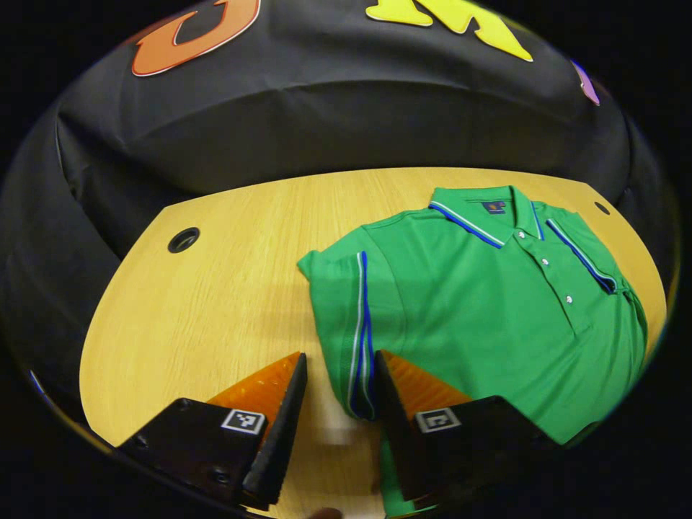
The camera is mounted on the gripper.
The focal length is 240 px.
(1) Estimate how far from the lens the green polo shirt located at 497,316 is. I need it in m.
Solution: 0.071 m
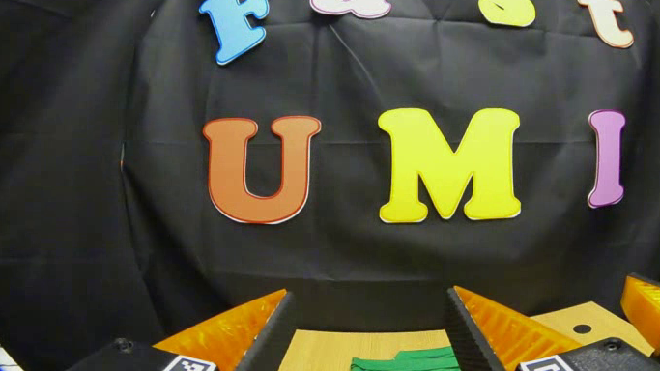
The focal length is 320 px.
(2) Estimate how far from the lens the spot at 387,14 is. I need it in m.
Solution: 0.653 m
